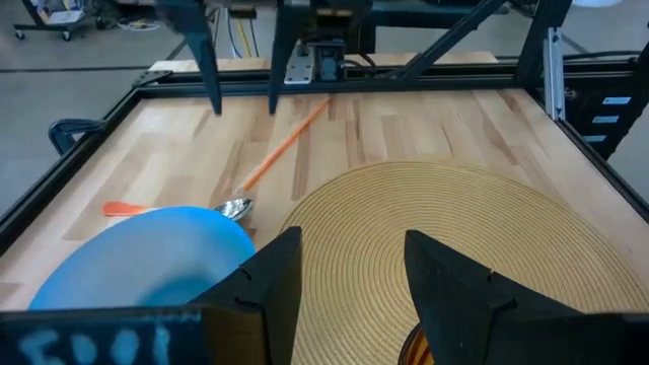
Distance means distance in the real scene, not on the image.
The straight-line distance between point <280, 165> and point <448, 204> is 8.9 inches.
Between point <280, 165> and point <412, 207>, the lens is nearest to point <412, 207>.
Point <448, 204> has a depth from the camera of 15.5 inches.
Along the camera's viewing axis, point <153, 236> is 12.6 inches out.
Point <622, 41> appears at a camera distance of 107.5 inches.
The estimated distance from point <538, 20> to point <412, 207> is 15.9 inches.
In this image, the depth of point <594, 231> is roughly 14.0 inches.
